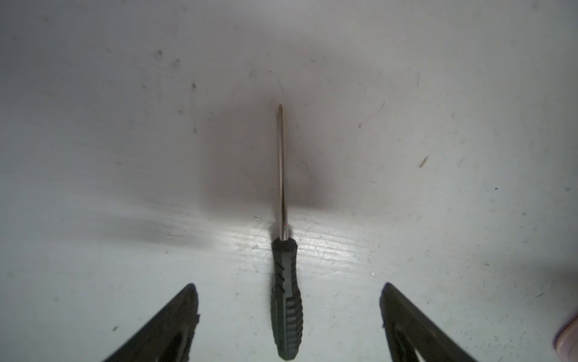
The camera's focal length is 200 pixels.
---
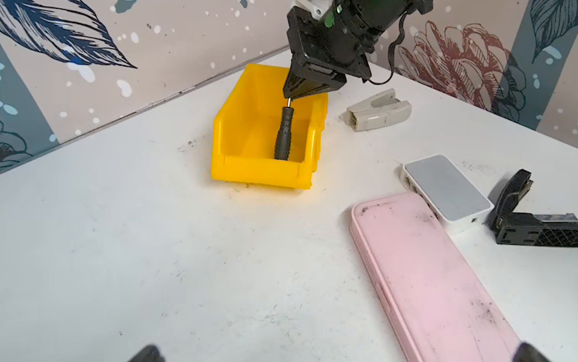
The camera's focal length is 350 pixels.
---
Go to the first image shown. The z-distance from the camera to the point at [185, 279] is 0.12m.
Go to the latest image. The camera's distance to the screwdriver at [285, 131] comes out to 0.45m.
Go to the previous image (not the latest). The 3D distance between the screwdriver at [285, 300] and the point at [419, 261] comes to 0.10m.
